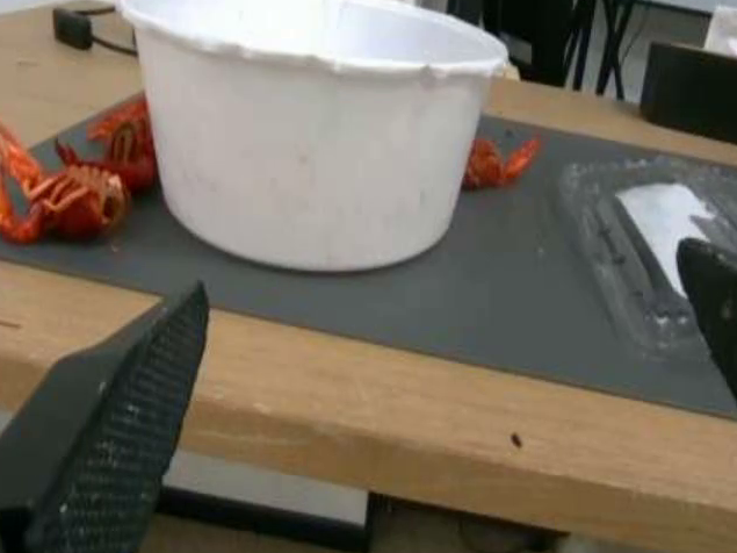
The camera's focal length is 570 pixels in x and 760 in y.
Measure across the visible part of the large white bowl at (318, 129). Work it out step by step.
Actual size ≈ 17.3 cm
Edge pixels: (148, 99), (466, 156)
Size in the image = sqrt((466 - 148)^2 + (156 - 99)^2) = 323 px
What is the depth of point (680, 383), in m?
0.270
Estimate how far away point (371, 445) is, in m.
0.220
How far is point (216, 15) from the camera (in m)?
0.406
